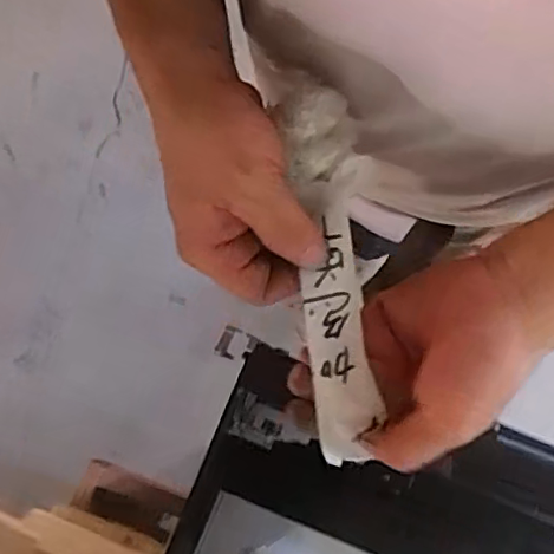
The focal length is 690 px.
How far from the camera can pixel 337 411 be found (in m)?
0.369

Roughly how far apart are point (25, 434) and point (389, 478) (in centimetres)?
120.2

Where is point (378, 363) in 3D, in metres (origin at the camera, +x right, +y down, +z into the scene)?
(0.058, 0.049, 0.387)

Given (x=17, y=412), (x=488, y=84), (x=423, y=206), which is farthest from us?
(x=17, y=412)

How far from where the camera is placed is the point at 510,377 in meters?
0.333

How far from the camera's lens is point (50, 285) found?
61.27 inches

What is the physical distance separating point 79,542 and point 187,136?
1.028m

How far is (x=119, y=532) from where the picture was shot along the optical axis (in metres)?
1.249

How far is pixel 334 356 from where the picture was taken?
374 mm

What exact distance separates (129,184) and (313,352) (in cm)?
130.0

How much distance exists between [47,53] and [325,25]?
66.41 inches

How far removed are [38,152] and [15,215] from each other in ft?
0.523

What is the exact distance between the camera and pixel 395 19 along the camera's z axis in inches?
12.22

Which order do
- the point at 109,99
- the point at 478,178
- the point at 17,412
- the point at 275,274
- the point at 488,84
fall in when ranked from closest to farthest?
1. the point at 488,84
2. the point at 275,274
3. the point at 478,178
4. the point at 17,412
5. the point at 109,99

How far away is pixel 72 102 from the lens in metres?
1.681

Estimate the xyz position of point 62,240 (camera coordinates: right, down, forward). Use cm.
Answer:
(-47.7, -8.2, 157.7)

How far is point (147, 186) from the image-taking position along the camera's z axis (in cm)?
160.4

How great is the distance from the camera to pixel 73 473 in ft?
4.874

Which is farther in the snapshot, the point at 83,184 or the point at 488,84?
the point at 83,184

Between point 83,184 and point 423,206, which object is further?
point 83,184

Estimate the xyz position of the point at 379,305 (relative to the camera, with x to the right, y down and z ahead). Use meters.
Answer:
(0.060, 0.016, 0.393)

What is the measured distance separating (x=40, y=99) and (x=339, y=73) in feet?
4.893

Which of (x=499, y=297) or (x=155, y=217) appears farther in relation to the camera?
(x=155, y=217)
